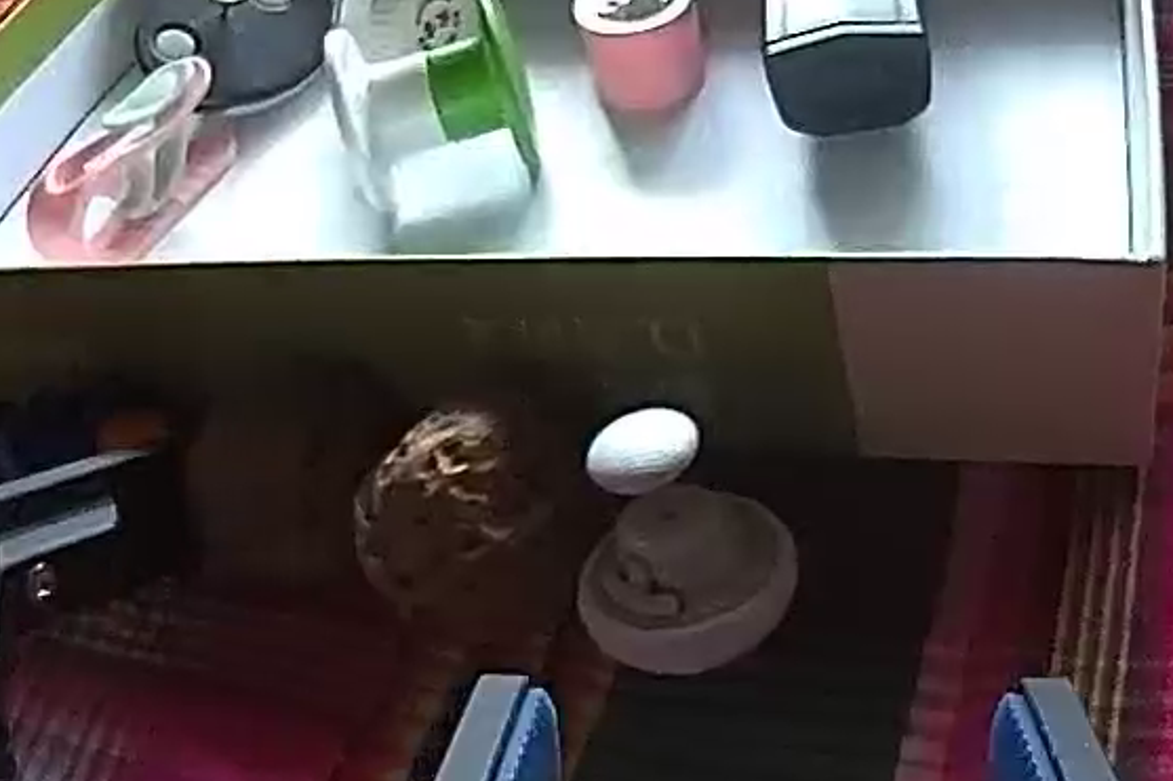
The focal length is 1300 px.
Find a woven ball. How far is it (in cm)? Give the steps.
Location: (472, 508)
Edge pixels: (468, 405), (468, 636)
Apparent size = 636 - 405 = 231 px
Actual size ≈ 2.7 cm
Depth = focal length × actual size / apparent size = 1300 × 2.7 / 231 = 15.2 cm
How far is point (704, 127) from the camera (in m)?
0.226
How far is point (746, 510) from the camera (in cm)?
14.9
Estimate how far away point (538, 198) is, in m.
0.221
